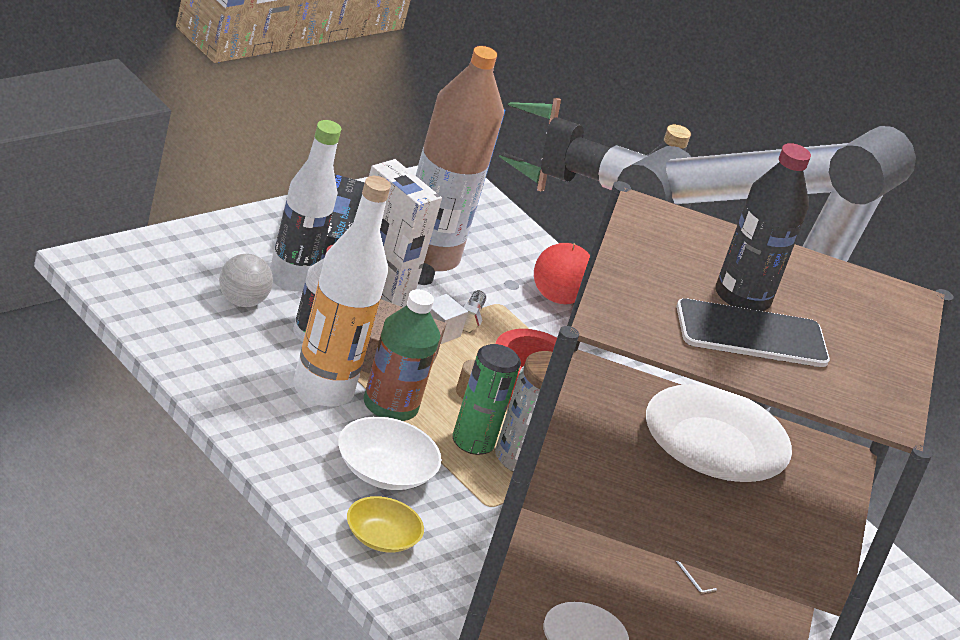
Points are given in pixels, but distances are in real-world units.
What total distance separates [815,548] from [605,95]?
2.904m

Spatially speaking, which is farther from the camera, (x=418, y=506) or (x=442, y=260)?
(x=442, y=260)

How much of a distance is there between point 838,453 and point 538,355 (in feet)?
1.258

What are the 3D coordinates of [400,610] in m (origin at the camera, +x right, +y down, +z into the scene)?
(-0.088, 0.320, 2.897)

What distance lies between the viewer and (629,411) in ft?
9.527

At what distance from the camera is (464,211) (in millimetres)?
3404

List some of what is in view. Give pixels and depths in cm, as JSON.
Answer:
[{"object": "bottle", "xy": [345, 305], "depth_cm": 307.4}]

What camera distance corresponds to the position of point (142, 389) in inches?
173.48

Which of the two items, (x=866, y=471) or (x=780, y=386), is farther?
(x=866, y=471)

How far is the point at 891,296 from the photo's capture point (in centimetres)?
280.5

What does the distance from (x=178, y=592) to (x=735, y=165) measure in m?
1.339

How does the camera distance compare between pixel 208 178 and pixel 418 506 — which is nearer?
pixel 418 506

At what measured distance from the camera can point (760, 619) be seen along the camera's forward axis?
9.914 feet

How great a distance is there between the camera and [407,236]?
10.695 feet

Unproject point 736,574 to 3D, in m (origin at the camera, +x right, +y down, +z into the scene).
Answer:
(0.265, 0.263, 2.719)

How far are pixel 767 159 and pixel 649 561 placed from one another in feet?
1.608

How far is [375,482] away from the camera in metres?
3.024

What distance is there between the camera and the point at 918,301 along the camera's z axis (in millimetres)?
2811
